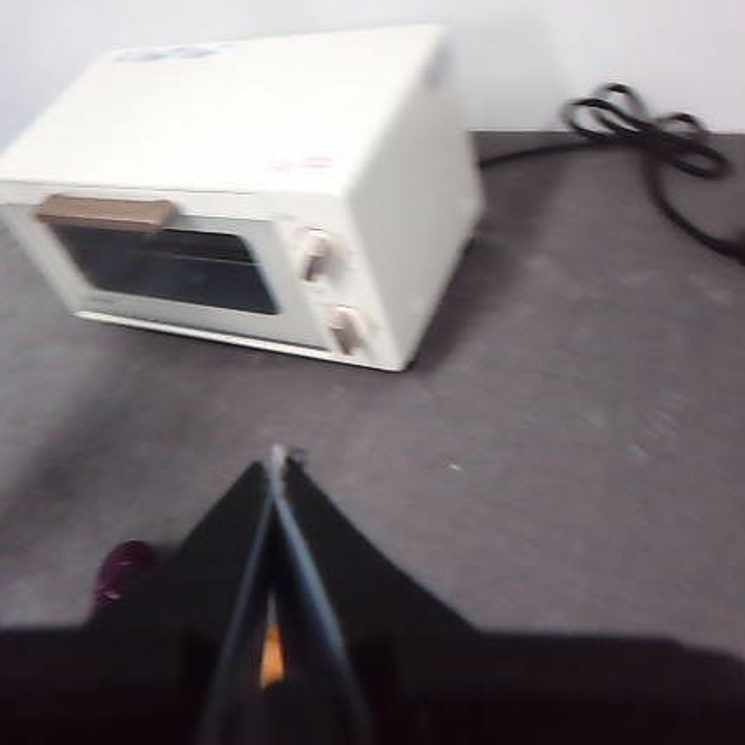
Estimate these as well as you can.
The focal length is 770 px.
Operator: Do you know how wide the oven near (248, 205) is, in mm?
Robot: 267 mm
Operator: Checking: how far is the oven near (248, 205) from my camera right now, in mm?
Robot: 533 mm
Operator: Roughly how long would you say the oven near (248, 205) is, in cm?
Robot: 42.1 cm
